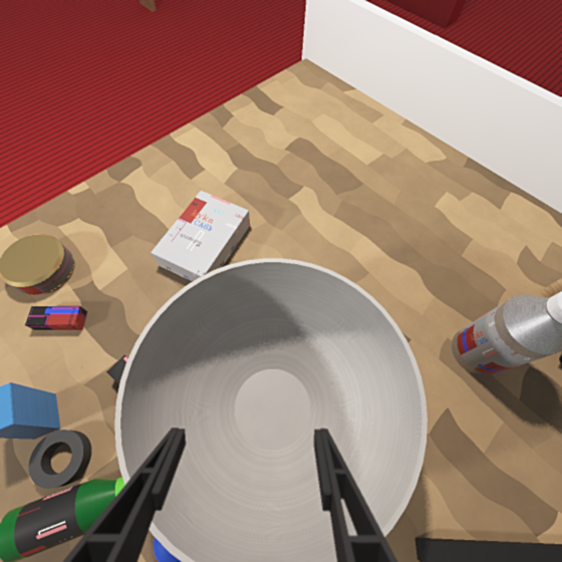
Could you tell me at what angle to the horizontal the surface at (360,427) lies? Roughly 54°.
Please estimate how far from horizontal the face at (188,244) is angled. Roughly 0°.
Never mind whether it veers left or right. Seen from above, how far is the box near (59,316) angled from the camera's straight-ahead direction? Roughly 86°.
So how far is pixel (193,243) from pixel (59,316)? Roughly 196 millimeters.
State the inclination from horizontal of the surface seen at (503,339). Roughly 90°.
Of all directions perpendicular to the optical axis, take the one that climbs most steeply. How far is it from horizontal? Roughly 27°.
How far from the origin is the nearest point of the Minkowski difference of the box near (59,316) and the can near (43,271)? Roughly 25 millimeters.
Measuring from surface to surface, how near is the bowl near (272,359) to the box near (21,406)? Roughly 127 millimeters.
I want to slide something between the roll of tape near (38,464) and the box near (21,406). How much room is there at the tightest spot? Roughly 6 millimeters.
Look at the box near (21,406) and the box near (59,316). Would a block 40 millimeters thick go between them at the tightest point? Yes.
